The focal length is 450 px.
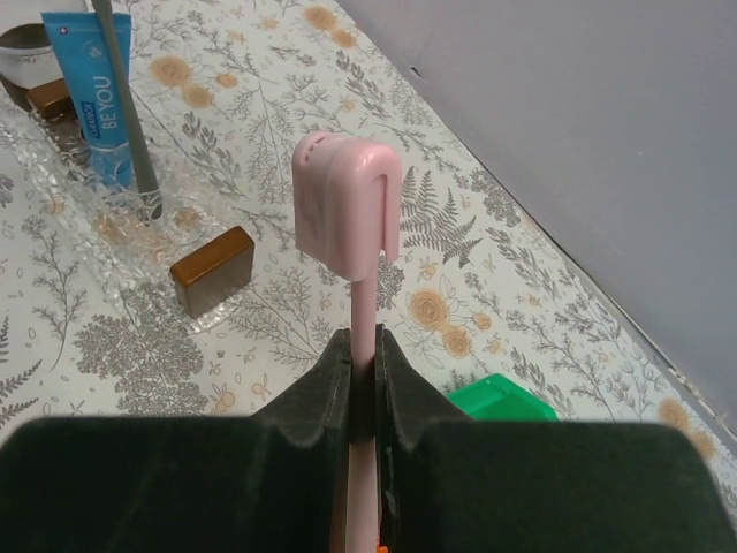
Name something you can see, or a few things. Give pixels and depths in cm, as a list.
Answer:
- grey handle [130,115]: 31.1 cm
- toothpaste [93,86]: 29.2 cm

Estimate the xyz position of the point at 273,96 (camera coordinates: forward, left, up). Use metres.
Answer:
(0.486, 0.103, 0.200)

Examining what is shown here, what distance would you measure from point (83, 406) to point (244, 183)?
0.233m

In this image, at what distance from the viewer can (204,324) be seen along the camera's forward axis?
0.375 metres

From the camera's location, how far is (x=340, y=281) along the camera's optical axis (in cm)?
42.5

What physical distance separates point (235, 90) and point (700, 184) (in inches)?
18.17

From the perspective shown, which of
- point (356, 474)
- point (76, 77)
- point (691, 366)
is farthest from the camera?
point (691, 366)

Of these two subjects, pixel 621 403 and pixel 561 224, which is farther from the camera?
pixel 561 224

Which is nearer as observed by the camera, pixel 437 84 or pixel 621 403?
pixel 621 403

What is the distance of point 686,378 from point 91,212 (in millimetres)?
635

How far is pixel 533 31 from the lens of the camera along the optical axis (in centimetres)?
43.6

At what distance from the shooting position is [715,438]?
0.479 m

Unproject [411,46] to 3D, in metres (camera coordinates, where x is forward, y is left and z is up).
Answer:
(0.545, -0.052, 0.284)

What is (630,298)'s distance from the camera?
51.3 cm

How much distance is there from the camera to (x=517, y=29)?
446 millimetres

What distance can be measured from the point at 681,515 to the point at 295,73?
55.0 cm

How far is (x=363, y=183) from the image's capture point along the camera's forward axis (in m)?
0.087

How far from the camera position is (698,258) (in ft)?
1.441
